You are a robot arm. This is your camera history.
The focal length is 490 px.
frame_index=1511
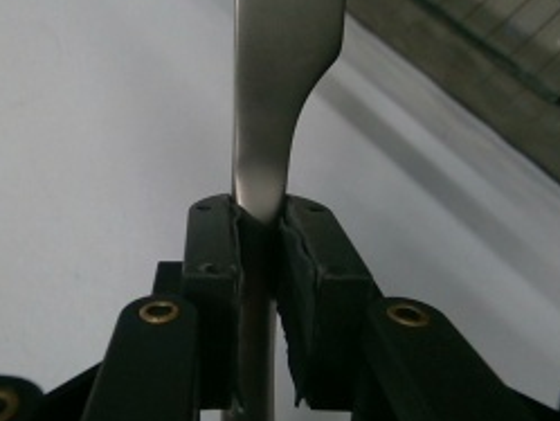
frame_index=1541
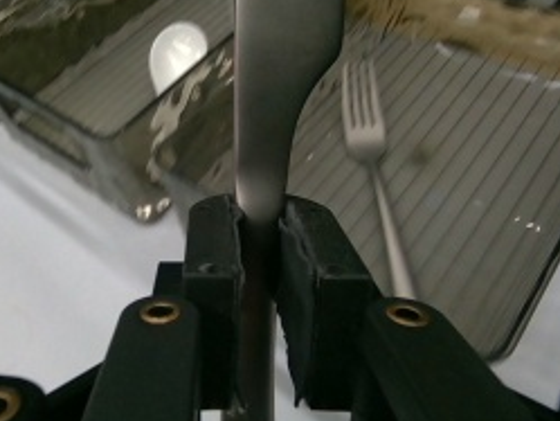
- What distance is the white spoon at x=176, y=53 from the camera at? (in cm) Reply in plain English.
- Roughly 34.4 cm from the viewpoint.
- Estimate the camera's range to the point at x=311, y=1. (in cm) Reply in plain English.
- Depth: 8.8 cm.
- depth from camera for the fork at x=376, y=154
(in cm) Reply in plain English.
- Looks like 30.6 cm.
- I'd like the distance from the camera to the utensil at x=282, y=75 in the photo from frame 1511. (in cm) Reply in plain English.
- Estimated at 9.2 cm.
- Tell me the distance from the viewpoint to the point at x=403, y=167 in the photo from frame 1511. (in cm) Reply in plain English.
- The point at x=403, y=167 in the photo from frame 1511 sits about 16.6 cm away.
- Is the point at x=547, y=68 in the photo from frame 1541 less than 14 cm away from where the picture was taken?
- no
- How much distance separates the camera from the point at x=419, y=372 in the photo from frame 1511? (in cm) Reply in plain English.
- Somewhere near 6.3 cm.
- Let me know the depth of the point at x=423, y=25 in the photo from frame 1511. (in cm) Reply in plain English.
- The depth is 15.9 cm.
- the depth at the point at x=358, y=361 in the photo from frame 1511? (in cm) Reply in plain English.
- I'd say 8.0 cm.
